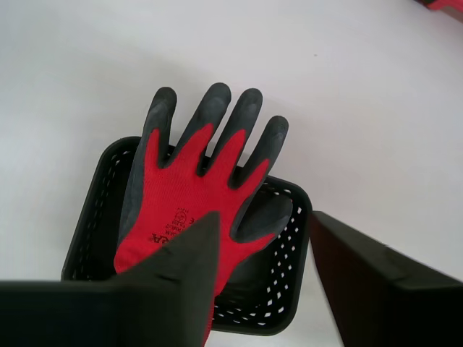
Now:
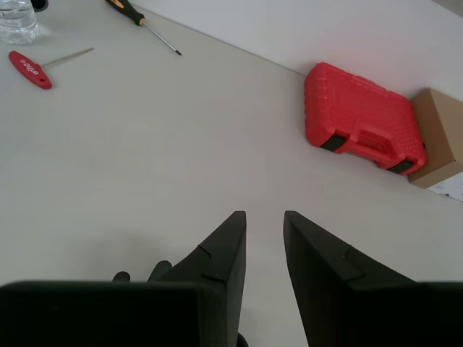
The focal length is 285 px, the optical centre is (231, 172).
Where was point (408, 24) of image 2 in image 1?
out of view
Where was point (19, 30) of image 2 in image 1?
out of view
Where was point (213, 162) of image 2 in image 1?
out of view
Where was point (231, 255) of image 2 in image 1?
on the gripper
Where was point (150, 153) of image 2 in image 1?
out of view
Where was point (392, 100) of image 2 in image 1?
out of view
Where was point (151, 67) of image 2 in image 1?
out of view
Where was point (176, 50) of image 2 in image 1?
out of view
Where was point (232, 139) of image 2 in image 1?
out of view
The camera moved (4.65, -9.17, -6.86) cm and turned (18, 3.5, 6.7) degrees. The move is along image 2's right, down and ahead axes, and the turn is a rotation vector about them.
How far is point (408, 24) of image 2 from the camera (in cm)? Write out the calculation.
Match in image 1: out of view, so can't triangulate
Depth by eye: about 50.2 cm
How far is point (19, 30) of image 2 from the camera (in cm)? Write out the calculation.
Match in image 1: out of view, so can't triangulate
Depth by eye: about 47.0 cm
